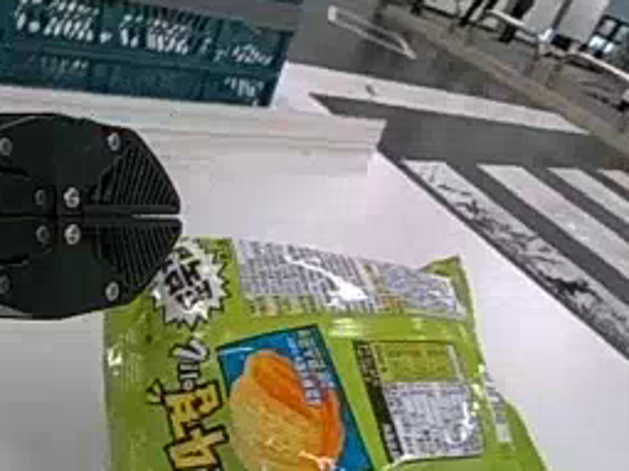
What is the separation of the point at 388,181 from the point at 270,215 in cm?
21.9

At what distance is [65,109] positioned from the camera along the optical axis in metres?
0.469

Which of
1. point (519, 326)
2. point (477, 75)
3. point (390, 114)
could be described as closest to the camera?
point (519, 326)

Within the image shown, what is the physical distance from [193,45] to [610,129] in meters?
6.488

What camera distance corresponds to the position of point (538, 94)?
20.873 ft

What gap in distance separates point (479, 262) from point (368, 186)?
0.156m

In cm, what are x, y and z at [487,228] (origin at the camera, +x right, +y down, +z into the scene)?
(85.7, -3.7, 260.7)

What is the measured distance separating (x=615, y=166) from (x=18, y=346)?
564.2cm

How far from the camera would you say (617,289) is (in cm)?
256.6

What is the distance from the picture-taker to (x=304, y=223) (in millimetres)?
507

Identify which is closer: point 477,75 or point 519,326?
point 519,326

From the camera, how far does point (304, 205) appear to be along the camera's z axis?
1.756 feet

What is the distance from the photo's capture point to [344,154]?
0.685 m

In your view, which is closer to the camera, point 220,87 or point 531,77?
point 220,87

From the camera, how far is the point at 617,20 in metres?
10.051

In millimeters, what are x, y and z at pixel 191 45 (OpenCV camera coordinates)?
(-123, -190, 535)

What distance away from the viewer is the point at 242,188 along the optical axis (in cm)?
52.1
